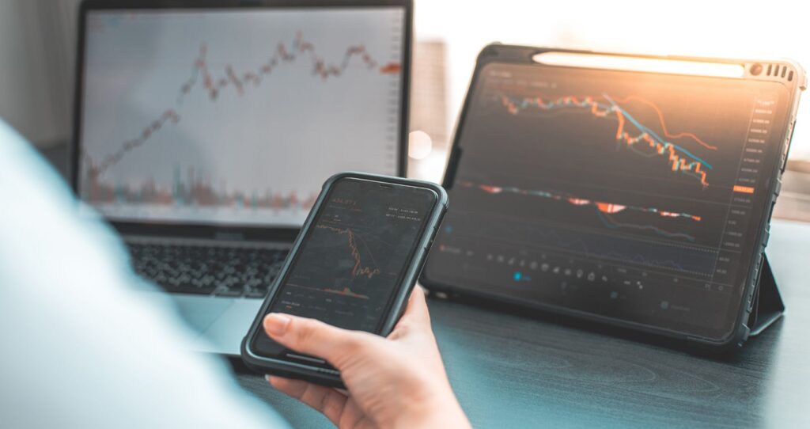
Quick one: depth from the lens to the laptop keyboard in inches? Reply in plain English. Its depth is about 35.4 in.
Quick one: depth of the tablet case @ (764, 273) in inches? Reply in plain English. Its depth is about 29.8 in.
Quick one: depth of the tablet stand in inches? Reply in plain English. Its depth is about 30.3 in.
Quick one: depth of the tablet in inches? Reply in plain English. Its depth is about 30.5 in.
